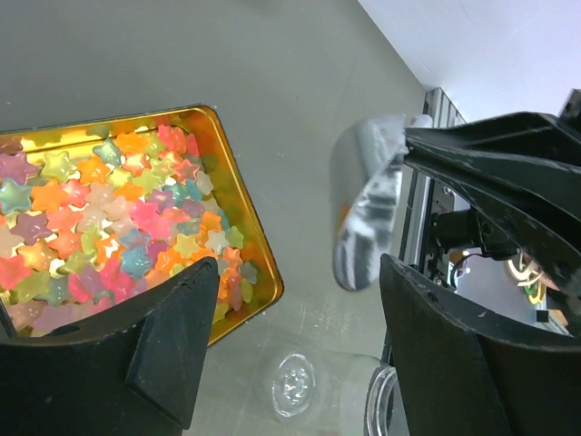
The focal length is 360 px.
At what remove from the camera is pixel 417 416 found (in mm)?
102

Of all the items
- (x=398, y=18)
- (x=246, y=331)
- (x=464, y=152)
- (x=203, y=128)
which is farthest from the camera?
(x=398, y=18)

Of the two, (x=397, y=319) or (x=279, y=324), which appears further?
(x=279, y=324)

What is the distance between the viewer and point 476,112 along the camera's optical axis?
737 millimetres

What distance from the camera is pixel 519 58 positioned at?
0.612 meters

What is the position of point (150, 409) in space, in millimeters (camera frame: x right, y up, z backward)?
(-34, -45, -83)

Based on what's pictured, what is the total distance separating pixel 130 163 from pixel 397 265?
22.8cm

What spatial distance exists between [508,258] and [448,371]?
485 mm

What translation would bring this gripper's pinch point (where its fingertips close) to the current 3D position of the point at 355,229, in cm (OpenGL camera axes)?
(2.6, 1.4, -0.9)

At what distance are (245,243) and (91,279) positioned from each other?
12.2 centimetres

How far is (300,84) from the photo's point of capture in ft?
1.434

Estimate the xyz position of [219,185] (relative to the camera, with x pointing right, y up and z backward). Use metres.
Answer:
(-0.067, 0.029, -0.311)

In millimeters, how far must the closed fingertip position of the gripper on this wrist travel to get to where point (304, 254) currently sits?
244

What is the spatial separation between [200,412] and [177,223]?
0.155 m

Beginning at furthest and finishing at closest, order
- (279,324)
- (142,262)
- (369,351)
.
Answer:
1. (369,351)
2. (279,324)
3. (142,262)

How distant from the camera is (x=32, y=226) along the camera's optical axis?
0.736ft

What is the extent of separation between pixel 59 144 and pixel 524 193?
288 mm

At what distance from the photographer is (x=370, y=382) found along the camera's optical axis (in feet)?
1.217

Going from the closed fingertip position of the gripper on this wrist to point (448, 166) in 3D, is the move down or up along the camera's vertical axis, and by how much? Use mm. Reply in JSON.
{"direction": "up", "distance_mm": 49}

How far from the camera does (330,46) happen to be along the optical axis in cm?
49.2

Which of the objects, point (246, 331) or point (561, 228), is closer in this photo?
point (561, 228)

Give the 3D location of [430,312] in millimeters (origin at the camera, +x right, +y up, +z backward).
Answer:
(35, -24, -90)

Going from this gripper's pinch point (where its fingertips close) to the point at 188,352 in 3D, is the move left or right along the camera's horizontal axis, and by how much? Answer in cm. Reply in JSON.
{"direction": "left", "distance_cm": 3.4}

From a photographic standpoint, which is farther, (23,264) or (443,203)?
(443,203)

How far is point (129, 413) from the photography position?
2.92 inches

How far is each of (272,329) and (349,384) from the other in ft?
0.415

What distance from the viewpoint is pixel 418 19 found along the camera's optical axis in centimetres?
59.9
